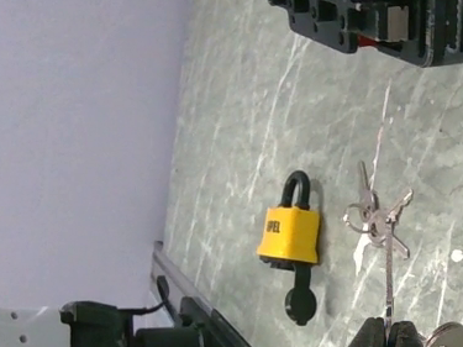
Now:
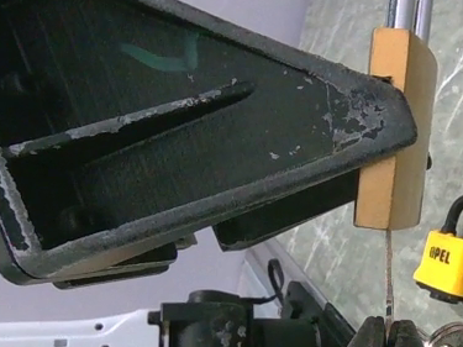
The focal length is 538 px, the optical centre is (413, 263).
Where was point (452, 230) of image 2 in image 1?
[286, 205]
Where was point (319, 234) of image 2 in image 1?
[203, 247]
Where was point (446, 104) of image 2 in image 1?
[283, 99]
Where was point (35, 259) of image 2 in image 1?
moved
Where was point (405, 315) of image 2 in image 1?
[268, 299]
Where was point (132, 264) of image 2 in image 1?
moved
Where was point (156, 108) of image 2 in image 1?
out of view
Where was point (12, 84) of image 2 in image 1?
out of view
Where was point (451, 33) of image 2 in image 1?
[283, 38]
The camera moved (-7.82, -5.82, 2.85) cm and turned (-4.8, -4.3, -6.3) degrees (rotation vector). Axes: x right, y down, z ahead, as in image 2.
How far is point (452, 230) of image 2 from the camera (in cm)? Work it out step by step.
In image 1: (286, 205)
Lens distortion: small
With the camera's turn undone = (286, 205) rotated by (4.8, 4.3, 6.3) degrees = (336, 149)
Parallax in x = 336 - 452 = -116 px
Pixels from centre = 336 - 413 = -77 px
Depth = (focal length * move right - pixels from centre * move ahead) / parallax = (538 * (-7.82) - (-77) * 2.85) / (-116) = (-4207.16 - (-219.45)) / (-116) = -3987.71 / (-116) = 34.4 cm
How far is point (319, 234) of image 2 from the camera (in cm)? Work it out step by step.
In image 1: (203, 247)
Lens distortion: small
With the camera's turn undone = (203, 247) rotated by (4.8, 4.3, 6.3) degrees = (252, 182)
Parallax in x = 252 - 319 = -67 px
Pixels from centre = 252 - 413 = -161 px
Depth = (focal length * move right - pixels from centre * move ahead) / parallax = (538 * (-7.82) - (-161) * 2.85) / (-67) = (-4207.16 - (-458.85)) / (-67) = -3748.31 / (-67) = 55.9 cm
